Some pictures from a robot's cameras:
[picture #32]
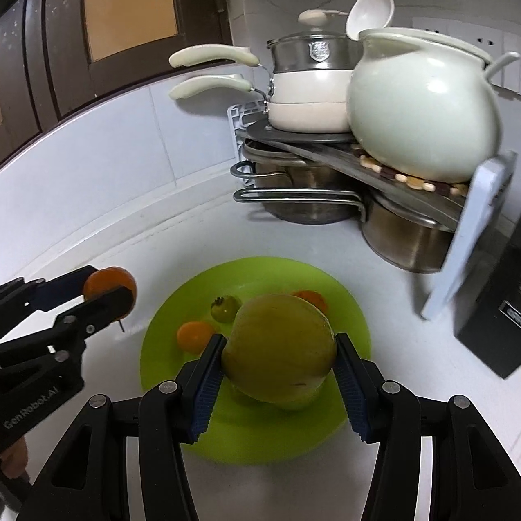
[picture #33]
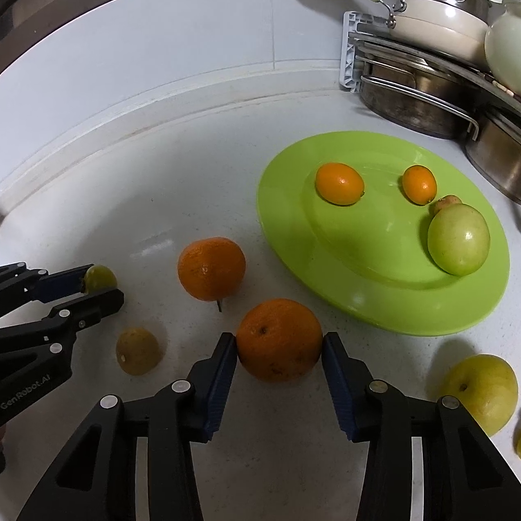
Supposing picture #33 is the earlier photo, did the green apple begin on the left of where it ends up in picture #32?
no
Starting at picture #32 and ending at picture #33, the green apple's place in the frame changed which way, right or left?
right
